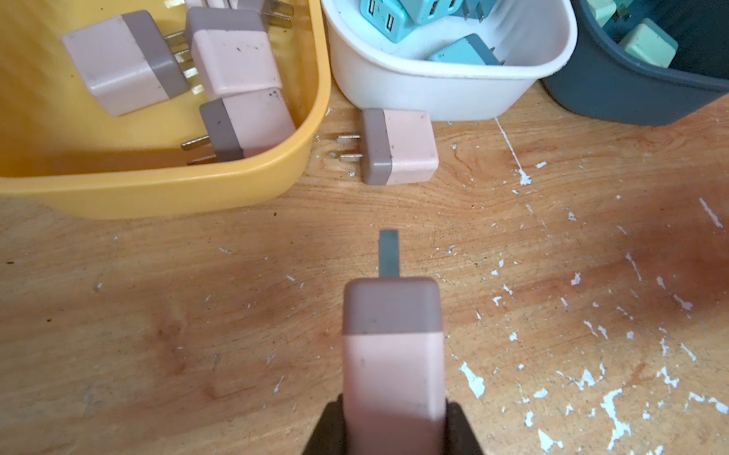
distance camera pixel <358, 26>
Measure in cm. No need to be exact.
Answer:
Measured from the camera, pixel <358, 26> is 26 centimetres away.
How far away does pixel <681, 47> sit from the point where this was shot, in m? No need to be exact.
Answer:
Pixel <681, 47> is at a depth of 0.29 metres.
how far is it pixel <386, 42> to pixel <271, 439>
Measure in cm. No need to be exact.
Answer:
The estimated distance from pixel <271, 439> to pixel <386, 42> is 26 centimetres.
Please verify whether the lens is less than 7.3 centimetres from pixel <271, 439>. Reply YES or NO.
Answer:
NO.
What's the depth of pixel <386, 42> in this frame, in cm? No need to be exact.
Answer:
Pixel <386, 42> sits 26 centimetres from the camera.
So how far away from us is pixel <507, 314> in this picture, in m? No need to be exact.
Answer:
The distance between the lens and pixel <507, 314> is 0.20 metres.
